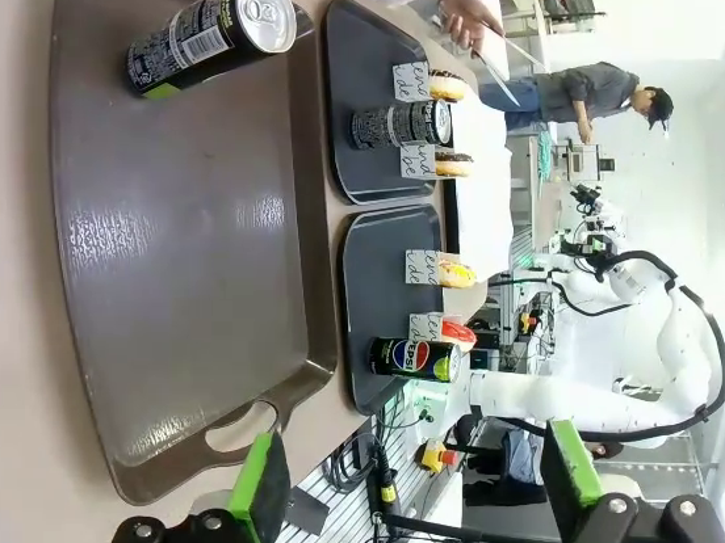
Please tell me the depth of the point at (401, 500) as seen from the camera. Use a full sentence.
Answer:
The distance between the lens and the point at (401, 500) is 43.6 in.
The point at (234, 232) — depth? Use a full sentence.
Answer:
The point at (234, 232) appears at a camera distance of 15.5 in.
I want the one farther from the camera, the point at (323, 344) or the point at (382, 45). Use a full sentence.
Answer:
In this photo, of the point at (323, 344) and the point at (382, 45), the more distant one is the point at (382, 45).
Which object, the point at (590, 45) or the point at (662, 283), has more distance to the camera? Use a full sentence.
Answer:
When the point at (590, 45) and the point at (662, 283) are compared by camera distance, the farther is the point at (590, 45).
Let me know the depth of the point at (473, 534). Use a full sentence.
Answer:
The camera is separated from the point at (473, 534) by 29.5 in.
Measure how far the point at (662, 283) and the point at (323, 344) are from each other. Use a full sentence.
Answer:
The 3D distance between the point at (662, 283) and the point at (323, 344) comes to 39.4 in.
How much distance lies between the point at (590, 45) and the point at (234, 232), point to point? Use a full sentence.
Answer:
Measured in 3D, the distance from the point at (590, 45) to the point at (234, 232) is 172.0 in.
